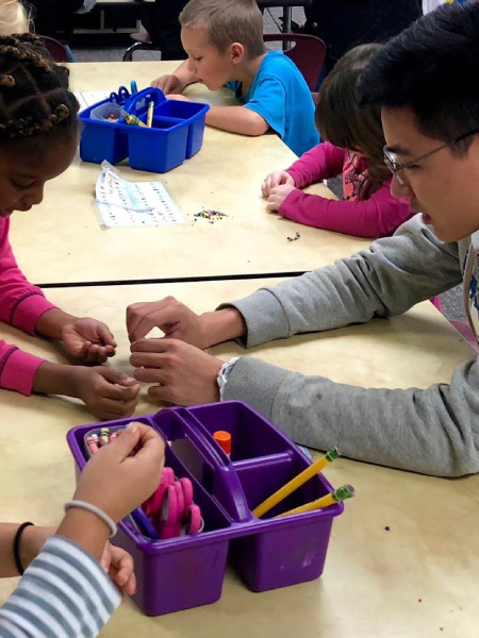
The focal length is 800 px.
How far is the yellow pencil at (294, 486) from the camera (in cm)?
79.2
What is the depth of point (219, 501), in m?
0.77
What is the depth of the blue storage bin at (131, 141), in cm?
185.7
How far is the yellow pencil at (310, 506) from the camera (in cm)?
75.3
